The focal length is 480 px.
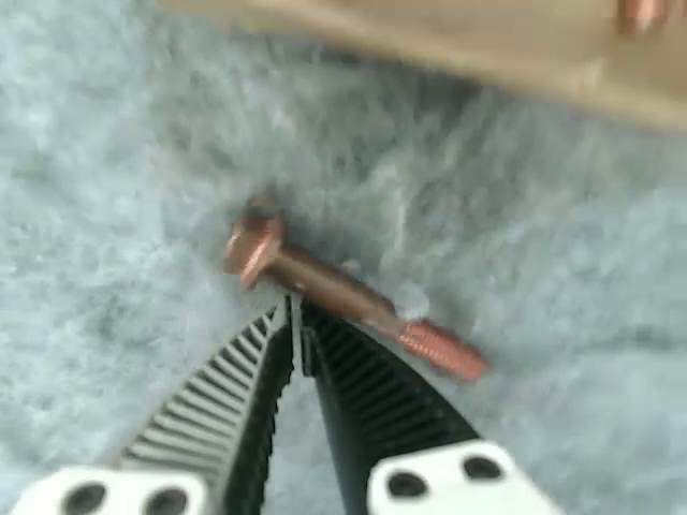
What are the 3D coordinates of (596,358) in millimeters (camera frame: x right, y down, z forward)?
(71, 28, 136)

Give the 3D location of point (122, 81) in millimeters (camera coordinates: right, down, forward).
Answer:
(-48, -39, 107)

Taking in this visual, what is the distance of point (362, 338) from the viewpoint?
0.112 m

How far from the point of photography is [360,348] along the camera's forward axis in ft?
0.355

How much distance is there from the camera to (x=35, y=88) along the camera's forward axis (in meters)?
0.105

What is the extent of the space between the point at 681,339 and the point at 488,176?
0.075 m

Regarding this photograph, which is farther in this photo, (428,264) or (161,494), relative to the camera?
(428,264)

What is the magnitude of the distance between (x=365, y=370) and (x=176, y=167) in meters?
0.063

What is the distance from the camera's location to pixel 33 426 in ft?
0.401

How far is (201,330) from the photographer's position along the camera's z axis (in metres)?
0.121

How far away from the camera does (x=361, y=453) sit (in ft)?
0.266

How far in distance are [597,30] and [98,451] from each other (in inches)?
6.39

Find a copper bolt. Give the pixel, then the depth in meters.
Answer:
[345,295], 0.117 meters

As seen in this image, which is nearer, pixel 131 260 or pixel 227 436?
pixel 227 436

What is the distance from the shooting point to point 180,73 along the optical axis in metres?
0.108

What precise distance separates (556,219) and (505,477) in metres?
0.075

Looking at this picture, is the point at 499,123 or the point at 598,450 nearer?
the point at 499,123

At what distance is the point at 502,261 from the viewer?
4.99 inches
